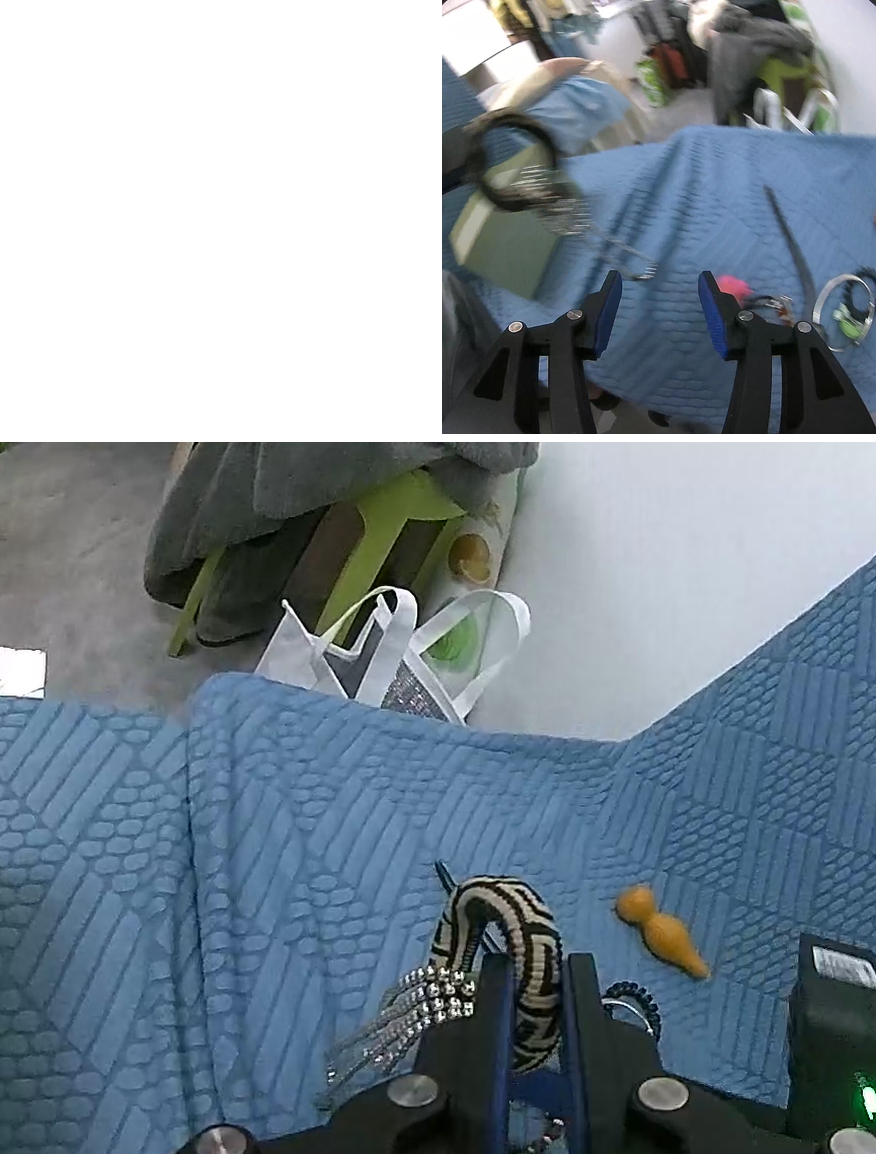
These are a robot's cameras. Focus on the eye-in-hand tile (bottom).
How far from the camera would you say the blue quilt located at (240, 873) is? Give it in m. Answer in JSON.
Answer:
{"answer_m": 0.288}
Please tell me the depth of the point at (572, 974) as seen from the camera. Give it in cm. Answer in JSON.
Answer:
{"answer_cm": 10.5}
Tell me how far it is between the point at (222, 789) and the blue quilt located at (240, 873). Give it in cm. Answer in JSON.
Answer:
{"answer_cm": 4.2}
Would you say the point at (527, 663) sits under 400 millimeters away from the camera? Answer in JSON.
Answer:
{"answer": false}
